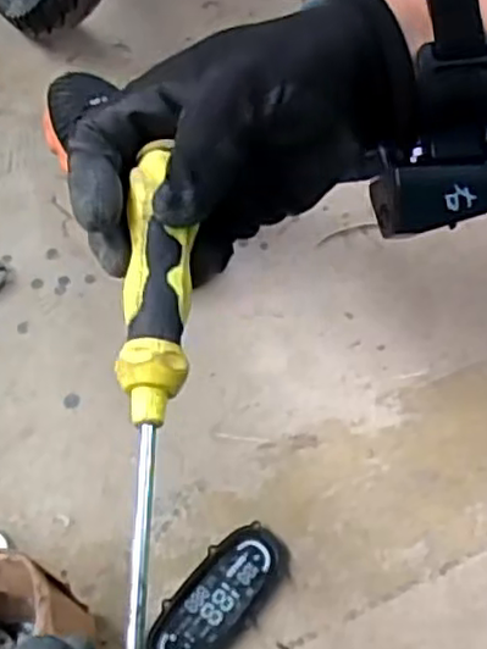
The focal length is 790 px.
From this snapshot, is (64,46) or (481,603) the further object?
(64,46)

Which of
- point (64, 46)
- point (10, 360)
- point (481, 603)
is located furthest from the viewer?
point (64, 46)

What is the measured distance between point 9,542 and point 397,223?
443mm

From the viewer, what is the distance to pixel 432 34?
0.326 m

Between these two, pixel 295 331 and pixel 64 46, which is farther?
pixel 64 46

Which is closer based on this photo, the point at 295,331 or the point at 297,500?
the point at 297,500

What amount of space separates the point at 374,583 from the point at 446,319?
0.829ft

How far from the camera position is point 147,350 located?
0.289m

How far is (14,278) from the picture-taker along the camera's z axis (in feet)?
2.527

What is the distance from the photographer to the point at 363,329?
734mm

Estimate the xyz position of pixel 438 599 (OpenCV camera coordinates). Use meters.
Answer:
(0.153, 0.215, 0.617)

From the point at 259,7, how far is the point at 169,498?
0.660m

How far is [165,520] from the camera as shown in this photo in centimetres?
64.8

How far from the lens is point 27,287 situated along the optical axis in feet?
2.512

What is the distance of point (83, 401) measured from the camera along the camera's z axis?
0.701 metres

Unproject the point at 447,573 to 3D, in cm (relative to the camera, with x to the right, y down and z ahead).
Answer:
(16.2, 19.8, 62.7)

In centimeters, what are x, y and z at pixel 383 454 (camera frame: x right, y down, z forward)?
(12.0, 11.1, 67.5)

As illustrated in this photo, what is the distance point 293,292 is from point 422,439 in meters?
0.182

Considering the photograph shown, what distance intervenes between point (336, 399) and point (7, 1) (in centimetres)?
59.2

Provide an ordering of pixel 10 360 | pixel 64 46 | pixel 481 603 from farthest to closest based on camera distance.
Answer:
pixel 64 46
pixel 10 360
pixel 481 603

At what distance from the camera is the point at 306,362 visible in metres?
0.717

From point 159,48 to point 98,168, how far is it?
0.702m

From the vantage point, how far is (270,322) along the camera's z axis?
735 millimetres
